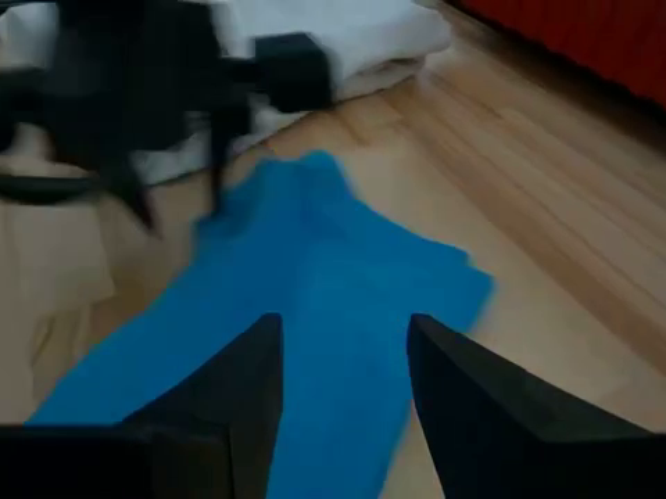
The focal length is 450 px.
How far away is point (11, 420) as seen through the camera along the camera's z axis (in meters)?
0.188

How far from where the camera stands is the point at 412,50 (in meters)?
0.417

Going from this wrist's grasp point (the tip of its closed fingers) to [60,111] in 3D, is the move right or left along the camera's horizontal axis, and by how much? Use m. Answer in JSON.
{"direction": "left", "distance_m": 0.098}

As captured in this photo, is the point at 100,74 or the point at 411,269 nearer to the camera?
the point at 100,74

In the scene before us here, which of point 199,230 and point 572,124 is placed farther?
point 572,124

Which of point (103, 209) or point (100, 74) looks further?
point (103, 209)

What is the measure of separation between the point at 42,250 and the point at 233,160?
14.5 centimetres

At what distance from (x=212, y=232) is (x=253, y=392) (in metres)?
0.223

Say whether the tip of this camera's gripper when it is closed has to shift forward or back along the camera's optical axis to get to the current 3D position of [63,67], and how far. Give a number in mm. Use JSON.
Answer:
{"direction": "forward", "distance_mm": 40}

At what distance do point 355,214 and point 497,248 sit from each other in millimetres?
96

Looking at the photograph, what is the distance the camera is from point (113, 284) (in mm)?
246

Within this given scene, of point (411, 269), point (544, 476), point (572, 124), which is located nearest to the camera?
point (544, 476)

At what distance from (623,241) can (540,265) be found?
2.98 inches

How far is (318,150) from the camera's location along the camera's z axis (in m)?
0.357

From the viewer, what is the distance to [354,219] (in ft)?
0.999

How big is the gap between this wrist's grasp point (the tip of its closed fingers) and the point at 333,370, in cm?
12.0

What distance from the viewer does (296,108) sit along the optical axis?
22.2 centimetres

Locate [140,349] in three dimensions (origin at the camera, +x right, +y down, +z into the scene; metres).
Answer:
(-0.096, 0.050, 0.218)

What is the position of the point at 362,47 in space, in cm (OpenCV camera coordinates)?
(2.5, -17.3, 38.7)

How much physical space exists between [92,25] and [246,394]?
0.525ft

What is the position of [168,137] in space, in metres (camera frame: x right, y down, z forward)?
(-0.065, -0.044, 0.175)

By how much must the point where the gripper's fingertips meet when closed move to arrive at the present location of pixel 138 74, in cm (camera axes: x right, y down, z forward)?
(-7.1, -8.0, 4.2)

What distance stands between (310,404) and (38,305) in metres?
0.155

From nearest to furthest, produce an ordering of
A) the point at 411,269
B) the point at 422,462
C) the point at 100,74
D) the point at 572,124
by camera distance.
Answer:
the point at 100,74
the point at 422,462
the point at 411,269
the point at 572,124

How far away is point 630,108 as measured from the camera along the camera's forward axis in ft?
1.572

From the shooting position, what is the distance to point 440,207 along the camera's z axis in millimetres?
330

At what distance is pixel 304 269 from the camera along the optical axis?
0.267 m
